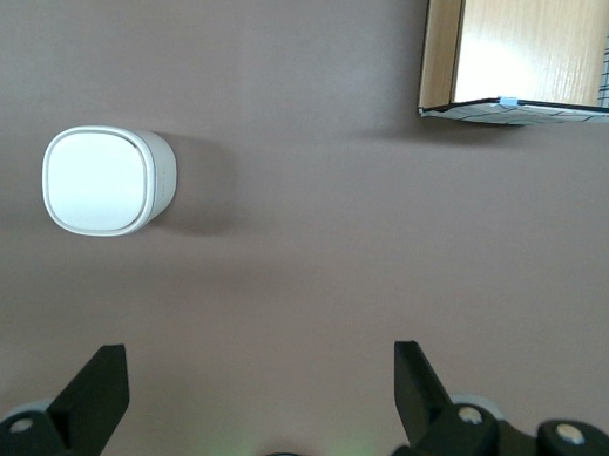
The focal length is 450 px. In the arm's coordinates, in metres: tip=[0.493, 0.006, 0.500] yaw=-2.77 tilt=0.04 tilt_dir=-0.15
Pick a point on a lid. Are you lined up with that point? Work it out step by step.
Lid: pixel (94, 170)
Where the gripper would land: (300, 182)
Gap right in the image: about -0.234 m
Gap up in the image: about 0.034 m
Image right, in the arm's axes = (cos(yaw), sin(yaw)) = (cos(-2.77), sin(-2.77)) = (-0.932, -0.363)
Image up, in the arm's axes = (-sin(yaw), cos(yaw)) = (0.363, -0.932)
Move = gap right * image right + gap up * image up = -0.234 * (-0.932, -0.363) + 0.034 * (0.363, -0.932) = (0.230, 0.053) m
New position = tip + move = (0.493, 0.006) + (0.230, 0.053) = (0.723, 0.059) m
Length of the move = sqrt(0.230^2 + 0.053^2) = 0.236 m
Lined up (within 0.02 m)? 0.236 >= 0.02, so no
